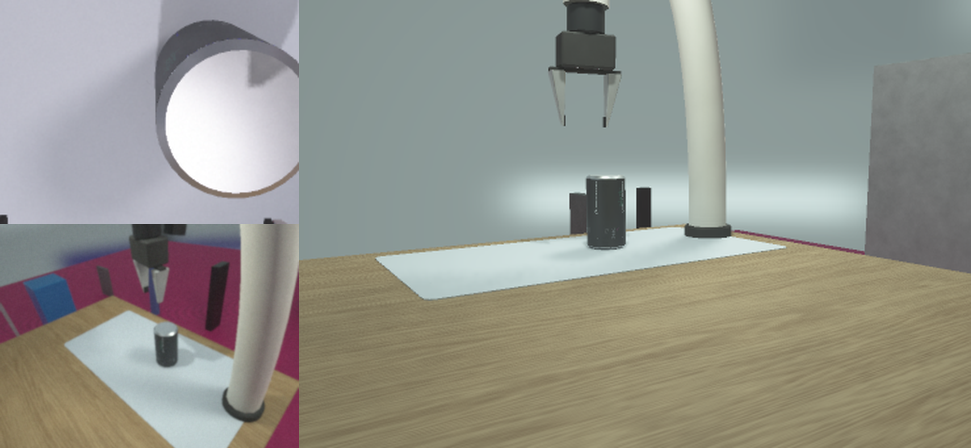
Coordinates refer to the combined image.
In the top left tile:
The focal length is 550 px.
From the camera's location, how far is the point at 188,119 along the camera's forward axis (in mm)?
217

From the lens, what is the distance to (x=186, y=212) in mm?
357

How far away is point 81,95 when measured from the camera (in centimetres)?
34.0

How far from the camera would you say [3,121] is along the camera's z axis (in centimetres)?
34.4

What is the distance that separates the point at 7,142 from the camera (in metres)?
0.347

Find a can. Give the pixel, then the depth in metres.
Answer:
(232, 110), 0.216 metres

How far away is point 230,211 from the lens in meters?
0.357
